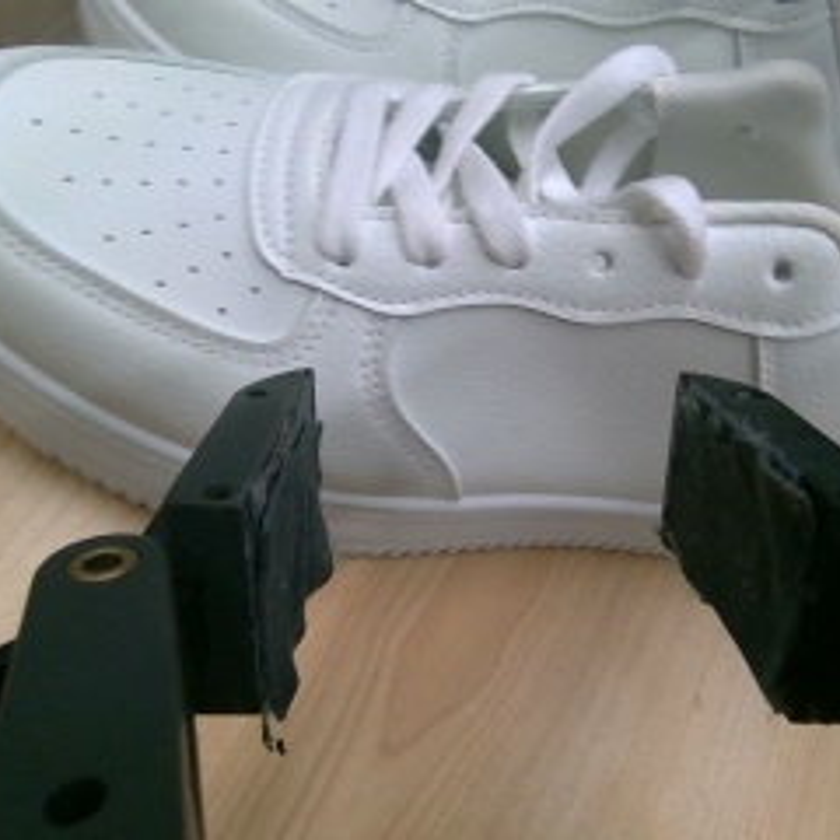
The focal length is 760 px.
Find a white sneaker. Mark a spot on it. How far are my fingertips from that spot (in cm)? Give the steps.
Where the fingertips would meet: pixel (488, 433), depth ≈ 11.2 cm
White sneaker: pixel (190, 225), depth ≈ 14.7 cm
Ahead = object depth - fingertip depth = 14.7 - 11.2 = 3.5 cm
Right of the fingertips ≈ -5.4 cm
Down from the fingertips ≈ -4.0 cm
Total distance = sqrt(ahead^2 + right^2 + down^2) = sqrt(3.5^2 + (-5.4)^2 + (-4.0)^2) = 7.6 cm
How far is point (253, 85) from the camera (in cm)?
16.7
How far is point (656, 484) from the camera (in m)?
0.171
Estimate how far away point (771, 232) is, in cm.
14.0
